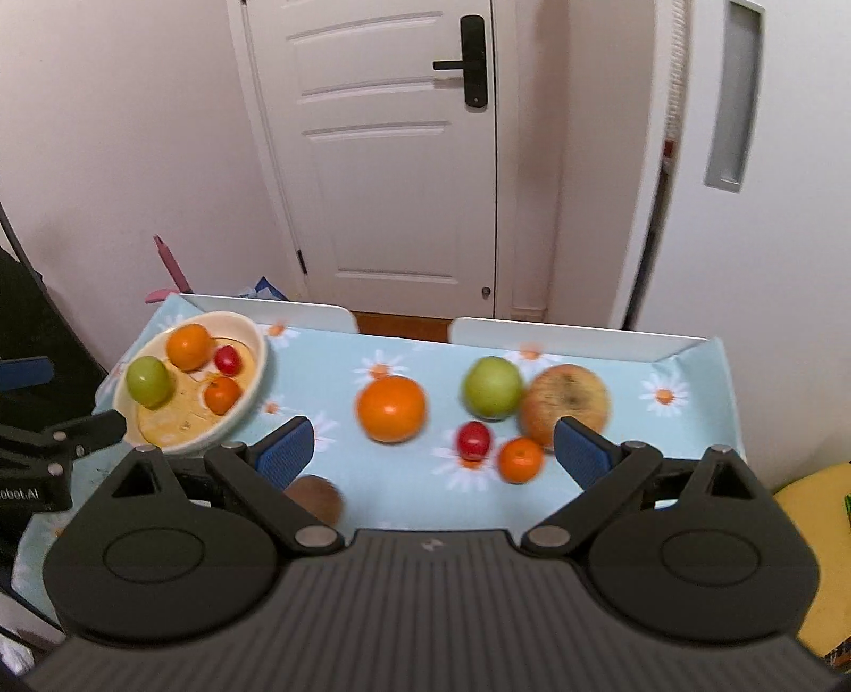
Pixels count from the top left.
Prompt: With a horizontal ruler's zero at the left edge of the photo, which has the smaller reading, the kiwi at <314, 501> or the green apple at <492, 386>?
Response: the kiwi

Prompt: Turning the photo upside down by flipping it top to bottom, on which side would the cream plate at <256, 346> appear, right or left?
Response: left

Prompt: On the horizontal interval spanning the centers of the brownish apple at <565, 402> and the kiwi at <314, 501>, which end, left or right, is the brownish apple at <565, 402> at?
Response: right

